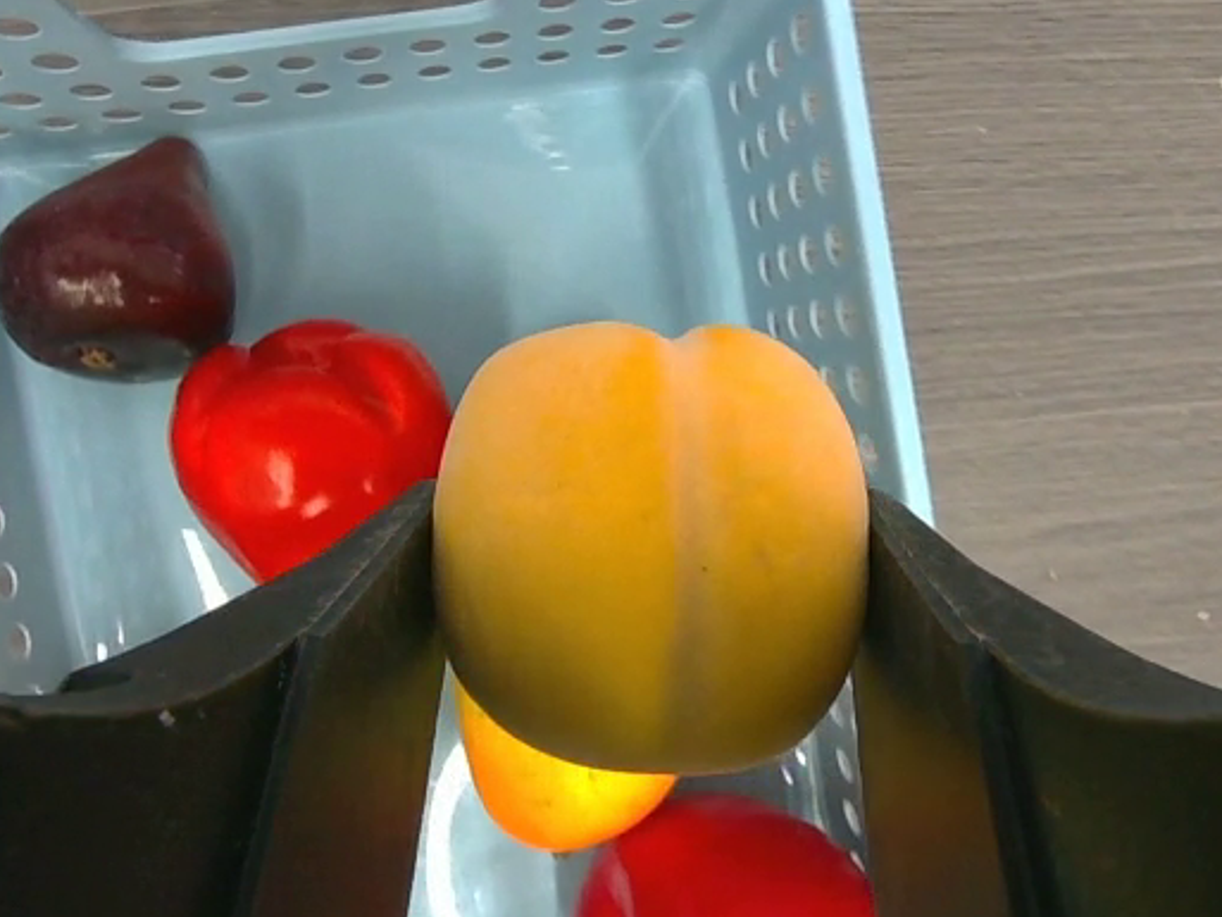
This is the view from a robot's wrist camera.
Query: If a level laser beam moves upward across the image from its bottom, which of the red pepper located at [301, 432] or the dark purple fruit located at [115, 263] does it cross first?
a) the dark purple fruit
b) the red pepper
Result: b
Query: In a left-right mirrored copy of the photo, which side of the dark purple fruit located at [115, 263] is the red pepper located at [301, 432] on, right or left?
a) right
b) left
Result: b
